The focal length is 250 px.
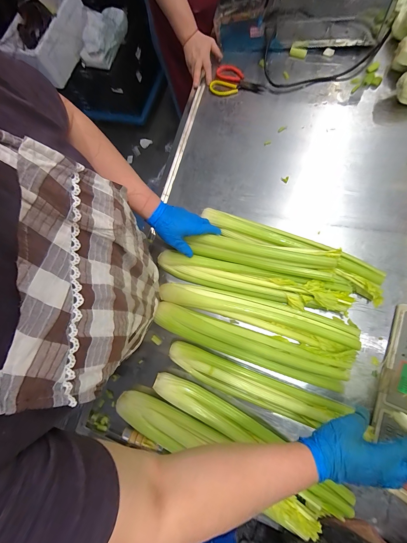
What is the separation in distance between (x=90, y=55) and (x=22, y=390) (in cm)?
180.3

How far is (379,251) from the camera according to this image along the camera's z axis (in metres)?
0.55

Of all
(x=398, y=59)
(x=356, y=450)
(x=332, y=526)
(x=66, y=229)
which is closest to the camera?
(x=66, y=229)

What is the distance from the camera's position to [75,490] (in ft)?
0.66

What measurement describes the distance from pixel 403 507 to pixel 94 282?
671mm

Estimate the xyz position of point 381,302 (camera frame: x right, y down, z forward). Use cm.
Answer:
(37.4, 6.5, 51.9)

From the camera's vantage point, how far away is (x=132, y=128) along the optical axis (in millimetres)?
1731

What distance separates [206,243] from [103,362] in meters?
0.37

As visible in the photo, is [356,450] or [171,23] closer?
[356,450]

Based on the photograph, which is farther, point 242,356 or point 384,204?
point 384,204

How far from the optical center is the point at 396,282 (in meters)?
0.54

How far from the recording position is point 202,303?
1.818ft

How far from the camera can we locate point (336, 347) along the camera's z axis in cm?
50.4

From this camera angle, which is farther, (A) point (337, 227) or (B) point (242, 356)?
(A) point (337, 227)

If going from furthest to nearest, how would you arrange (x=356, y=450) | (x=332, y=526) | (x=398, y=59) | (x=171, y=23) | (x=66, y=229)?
(x=171, y=23)
(x=398, y=59)
(x=332, y=526)
(x=356, y=450)
(x=66, y=229)

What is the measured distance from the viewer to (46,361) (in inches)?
8.15

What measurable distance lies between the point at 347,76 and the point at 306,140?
212 mm

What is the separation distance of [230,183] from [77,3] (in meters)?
1.51

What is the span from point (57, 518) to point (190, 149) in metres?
0.76

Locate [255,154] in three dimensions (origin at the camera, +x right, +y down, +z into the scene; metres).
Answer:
(0.138, -0.313, 0.662)

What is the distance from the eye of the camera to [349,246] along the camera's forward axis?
565 mm

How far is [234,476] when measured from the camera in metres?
0.30

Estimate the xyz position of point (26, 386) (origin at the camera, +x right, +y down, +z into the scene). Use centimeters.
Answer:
(-13.5, 8.8, 18.9)
